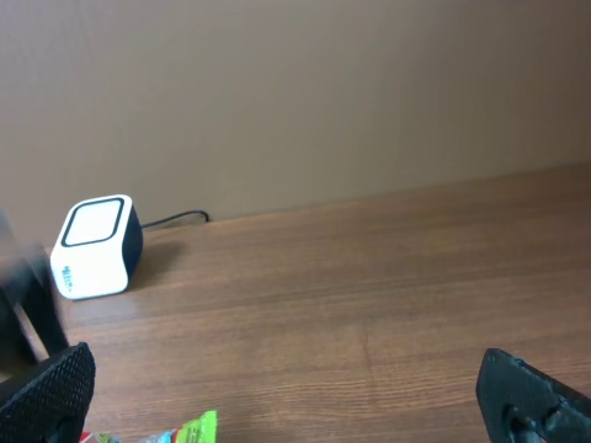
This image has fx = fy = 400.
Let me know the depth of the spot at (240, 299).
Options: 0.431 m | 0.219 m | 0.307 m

0.431 m

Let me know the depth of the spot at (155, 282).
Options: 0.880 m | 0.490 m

0.490 m

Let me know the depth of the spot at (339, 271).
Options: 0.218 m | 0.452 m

0.452 m

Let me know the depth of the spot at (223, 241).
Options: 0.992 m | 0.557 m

0.557 m

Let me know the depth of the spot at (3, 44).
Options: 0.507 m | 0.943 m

0.507 m

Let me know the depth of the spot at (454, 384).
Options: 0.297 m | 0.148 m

0.297 m

